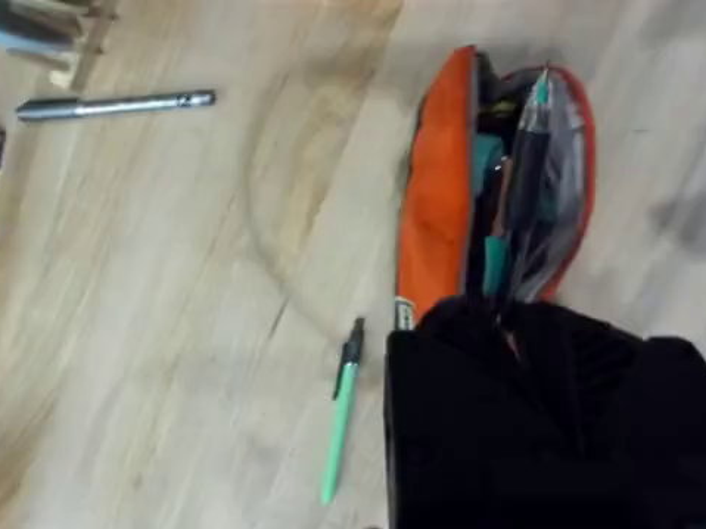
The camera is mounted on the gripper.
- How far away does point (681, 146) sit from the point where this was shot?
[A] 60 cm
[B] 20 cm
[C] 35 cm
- [C]
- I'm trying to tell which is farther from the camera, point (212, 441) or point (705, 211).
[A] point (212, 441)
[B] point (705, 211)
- [A]
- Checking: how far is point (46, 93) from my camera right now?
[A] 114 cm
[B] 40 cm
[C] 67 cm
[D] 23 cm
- [B]
